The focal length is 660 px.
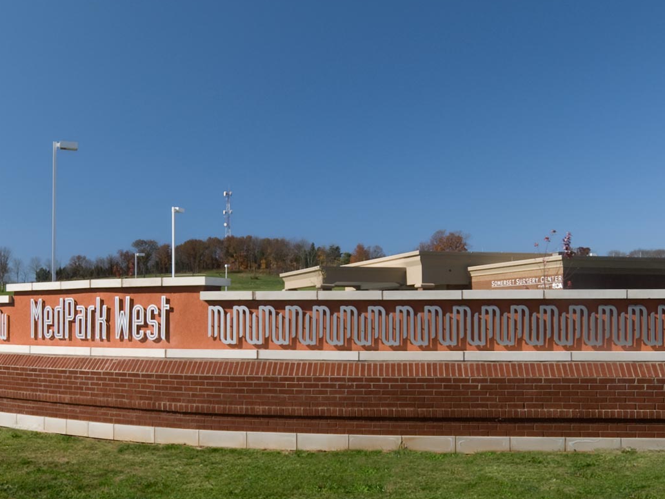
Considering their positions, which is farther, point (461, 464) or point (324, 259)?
point (324, 259)

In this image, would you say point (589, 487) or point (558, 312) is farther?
point (558, 312)

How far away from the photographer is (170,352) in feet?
30.1

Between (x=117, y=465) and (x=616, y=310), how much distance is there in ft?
21.4

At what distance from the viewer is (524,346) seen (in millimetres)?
8618

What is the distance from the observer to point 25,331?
1090 centimetres

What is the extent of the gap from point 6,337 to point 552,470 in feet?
30.0

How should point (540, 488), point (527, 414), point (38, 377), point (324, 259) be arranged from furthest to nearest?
point (324, 259)
point (38, 377)
point (527, 414)
point (540, 488)

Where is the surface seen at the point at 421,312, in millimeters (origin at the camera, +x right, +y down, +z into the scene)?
(1153, 842, 8691)

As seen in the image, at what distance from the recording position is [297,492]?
20.4 ft

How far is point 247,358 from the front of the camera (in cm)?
891

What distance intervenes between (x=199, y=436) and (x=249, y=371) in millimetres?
1138

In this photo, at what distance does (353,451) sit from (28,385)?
548 cm

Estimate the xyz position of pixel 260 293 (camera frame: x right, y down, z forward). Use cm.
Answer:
(-99, 62, 894)

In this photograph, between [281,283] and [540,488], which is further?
[281,283]

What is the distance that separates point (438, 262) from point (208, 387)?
24.9 meters

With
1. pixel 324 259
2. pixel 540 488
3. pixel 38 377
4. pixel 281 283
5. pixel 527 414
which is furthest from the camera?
pixel 324 259

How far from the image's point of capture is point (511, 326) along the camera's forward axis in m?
8.62

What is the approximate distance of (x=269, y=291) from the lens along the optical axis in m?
8.61

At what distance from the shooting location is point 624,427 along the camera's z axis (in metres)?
8.27

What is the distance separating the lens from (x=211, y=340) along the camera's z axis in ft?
29.8

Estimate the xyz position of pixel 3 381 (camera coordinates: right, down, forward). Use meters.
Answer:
(-5.46, 2.21, 10.46)

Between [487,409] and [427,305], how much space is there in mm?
1499
